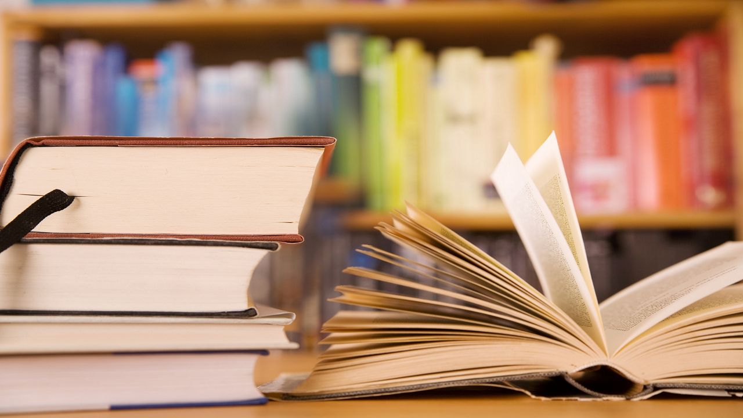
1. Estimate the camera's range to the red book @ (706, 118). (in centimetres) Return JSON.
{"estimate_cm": 109.5}
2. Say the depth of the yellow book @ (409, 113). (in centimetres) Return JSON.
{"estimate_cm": 112.4}
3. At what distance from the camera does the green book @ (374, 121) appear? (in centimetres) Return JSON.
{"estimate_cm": 112.5}
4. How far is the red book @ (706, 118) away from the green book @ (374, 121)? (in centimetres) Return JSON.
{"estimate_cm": 44.5}
